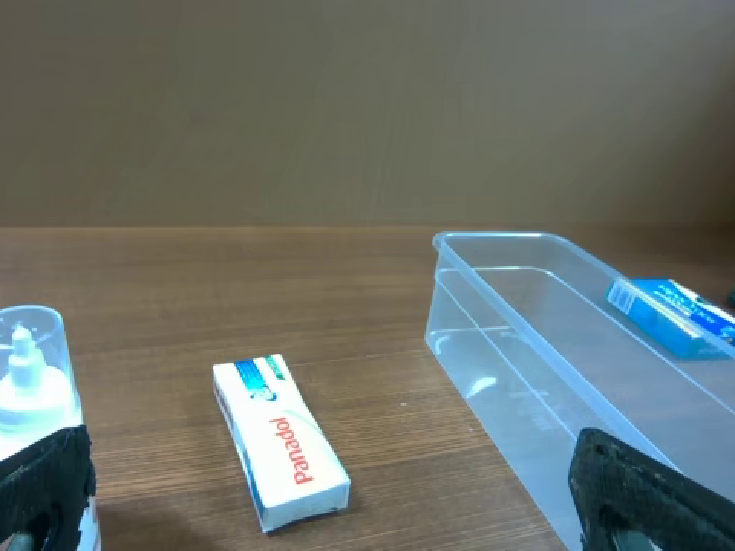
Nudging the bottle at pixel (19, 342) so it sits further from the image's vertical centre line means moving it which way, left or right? left
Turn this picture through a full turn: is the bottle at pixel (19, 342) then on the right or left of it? left
